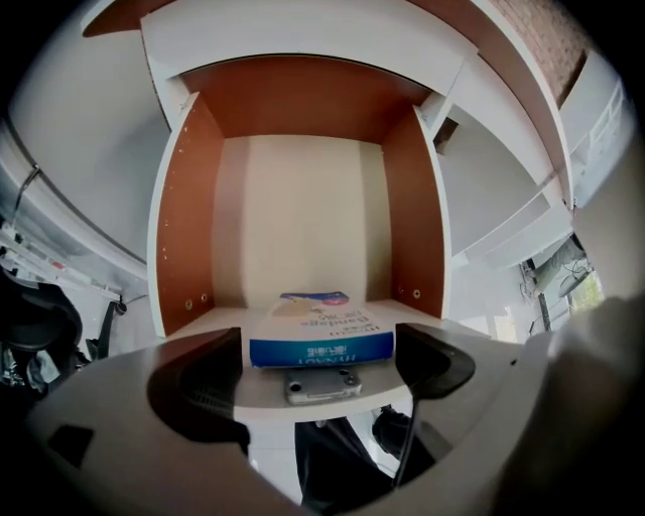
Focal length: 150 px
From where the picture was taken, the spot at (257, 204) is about twenty-one centimetres away.
